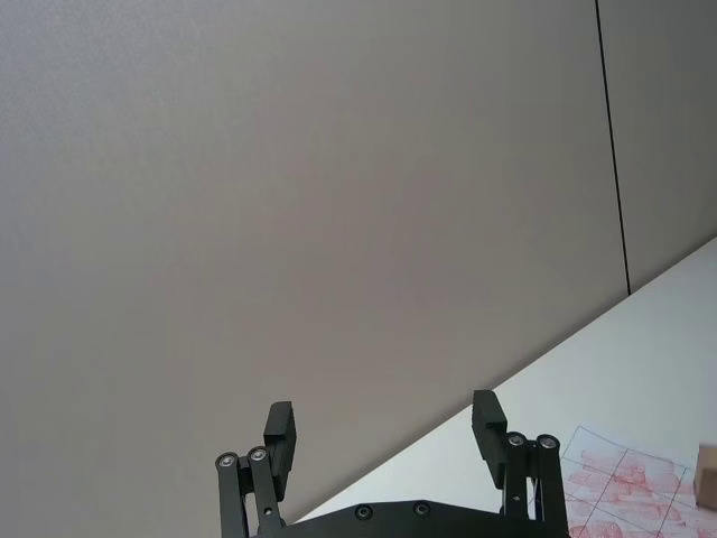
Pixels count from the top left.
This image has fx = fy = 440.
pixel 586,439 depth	352 mm
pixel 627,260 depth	534 mm
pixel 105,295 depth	271 mm
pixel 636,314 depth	495 mm
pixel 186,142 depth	282 mm
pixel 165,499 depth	300 mm
